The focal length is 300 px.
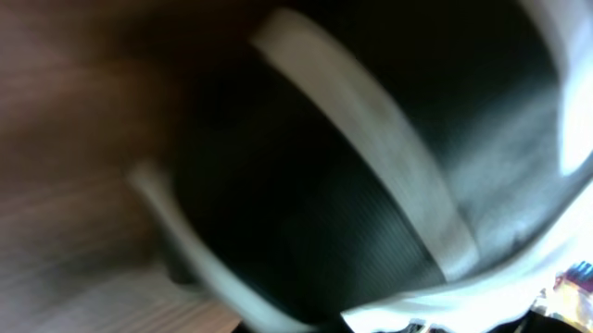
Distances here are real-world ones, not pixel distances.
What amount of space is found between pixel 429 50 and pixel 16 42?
0.071 meters

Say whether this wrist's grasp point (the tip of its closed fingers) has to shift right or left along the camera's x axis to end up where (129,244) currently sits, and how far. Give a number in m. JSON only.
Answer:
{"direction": "left", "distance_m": 0.036}

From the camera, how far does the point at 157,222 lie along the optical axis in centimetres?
6.6

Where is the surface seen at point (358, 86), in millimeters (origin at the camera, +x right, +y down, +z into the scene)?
(13, -18, 66)

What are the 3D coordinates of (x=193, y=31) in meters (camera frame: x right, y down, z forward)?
(-0.017, -0.023, 0.050)

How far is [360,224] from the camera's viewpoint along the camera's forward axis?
0.073 m

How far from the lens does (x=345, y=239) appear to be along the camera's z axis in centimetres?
7.3

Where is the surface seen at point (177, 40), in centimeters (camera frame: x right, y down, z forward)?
(-1.9, -2.1, 4.9)

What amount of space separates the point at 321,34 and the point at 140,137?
41 millimetres

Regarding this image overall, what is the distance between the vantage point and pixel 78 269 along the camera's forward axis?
0.201 ft

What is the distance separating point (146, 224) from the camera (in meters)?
0.065

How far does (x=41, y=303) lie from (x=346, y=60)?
3.18 inches

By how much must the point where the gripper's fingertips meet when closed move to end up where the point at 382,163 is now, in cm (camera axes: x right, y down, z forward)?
(2.1, -3.5, -2.4)

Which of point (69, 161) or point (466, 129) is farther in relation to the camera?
point (466, 129)

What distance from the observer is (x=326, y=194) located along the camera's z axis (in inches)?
2.75

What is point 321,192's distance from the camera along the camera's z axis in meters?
0.070

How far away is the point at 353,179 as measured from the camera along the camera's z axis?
7.0cm

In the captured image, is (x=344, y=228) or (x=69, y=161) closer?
(x=69, y=161)

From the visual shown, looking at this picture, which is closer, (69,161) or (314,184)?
(69,161)

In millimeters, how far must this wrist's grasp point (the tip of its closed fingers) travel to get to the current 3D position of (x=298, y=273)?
24

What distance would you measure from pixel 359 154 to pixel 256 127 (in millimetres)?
25

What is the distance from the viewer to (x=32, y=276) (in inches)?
2.20

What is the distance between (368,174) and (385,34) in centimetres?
3.1

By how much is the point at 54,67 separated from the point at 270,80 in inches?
1.39
